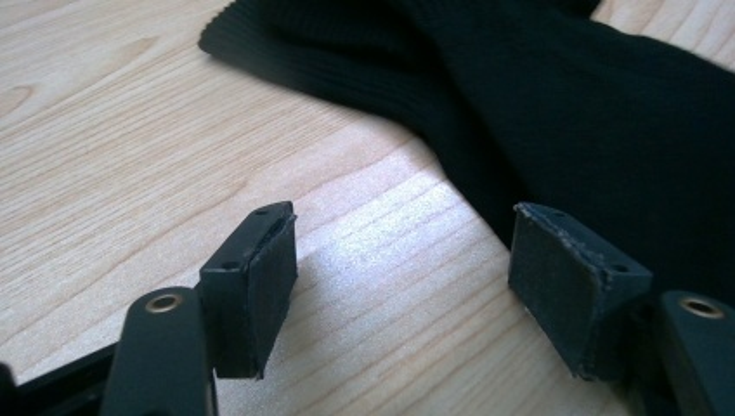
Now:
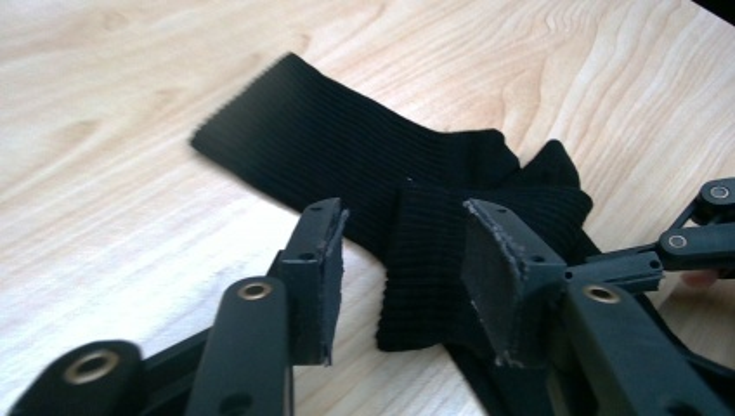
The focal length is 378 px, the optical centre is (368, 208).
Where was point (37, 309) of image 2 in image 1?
[80, 193]
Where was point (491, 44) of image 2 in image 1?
out of view
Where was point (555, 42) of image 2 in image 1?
out of view
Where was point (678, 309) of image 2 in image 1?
out of view
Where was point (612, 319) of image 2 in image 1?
on the gripper
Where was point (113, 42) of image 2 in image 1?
out of view
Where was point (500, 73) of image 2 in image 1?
out of view
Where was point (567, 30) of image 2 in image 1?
out of view
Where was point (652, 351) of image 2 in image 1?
on the gripper
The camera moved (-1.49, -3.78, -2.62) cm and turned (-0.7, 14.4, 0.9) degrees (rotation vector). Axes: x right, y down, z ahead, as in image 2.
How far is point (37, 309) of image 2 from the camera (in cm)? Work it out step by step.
Same point in image 1: (80, 193)
Lens distortion: small
Without the rotation = (80, 193) rotated by (0.7, -14.4, -0.9) degrees = (-111, 190)
Parallax in x = -111 - 37 = -148 px
Pixels from centre = -111 - 368 = -479 px
Depth = (focal length * move right - pixels from centre * move ahead) / parallax = (378 * (-1.49) - (-479) * (-2.62)) / (-148) = (-563.22 - 1254.98) / (-148) = -1818.2 / (-148) = 12.3 cm
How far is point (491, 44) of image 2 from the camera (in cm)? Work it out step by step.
Same point in image 1: out of view, so can't triangulate
Estimated depth ~ 24.7 cm
